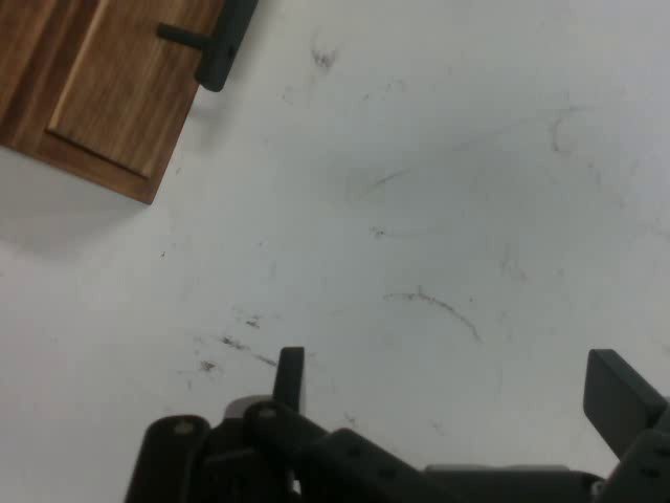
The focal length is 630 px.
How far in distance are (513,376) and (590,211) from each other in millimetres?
114

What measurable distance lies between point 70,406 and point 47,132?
8.57 inches

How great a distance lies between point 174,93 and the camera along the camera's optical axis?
466 millimetres

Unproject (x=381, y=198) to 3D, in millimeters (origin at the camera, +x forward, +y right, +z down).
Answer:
(438, 32, -36)

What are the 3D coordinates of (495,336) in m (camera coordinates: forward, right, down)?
(0.402, 0.101, 0.055)

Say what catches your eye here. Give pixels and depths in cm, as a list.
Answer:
- wooden drawer box (98, 89): 39.4 cm

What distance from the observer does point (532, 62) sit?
42.3 centimetres

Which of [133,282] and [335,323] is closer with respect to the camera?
[335,323]

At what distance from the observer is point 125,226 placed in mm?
491

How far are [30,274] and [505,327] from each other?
0.366 meters

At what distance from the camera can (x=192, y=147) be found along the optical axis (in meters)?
0.486

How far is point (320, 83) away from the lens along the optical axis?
0.465 meters

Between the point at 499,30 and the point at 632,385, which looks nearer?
the point at 632,385

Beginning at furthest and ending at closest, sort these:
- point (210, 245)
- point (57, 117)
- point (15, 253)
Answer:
point (15, 253)
point (210, 245)
point (57, 117)

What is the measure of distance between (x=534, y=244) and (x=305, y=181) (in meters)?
0.164

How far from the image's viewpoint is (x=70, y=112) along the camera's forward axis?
0.380 meters

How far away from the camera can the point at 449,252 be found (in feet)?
1.372

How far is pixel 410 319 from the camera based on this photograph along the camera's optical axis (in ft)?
1.374
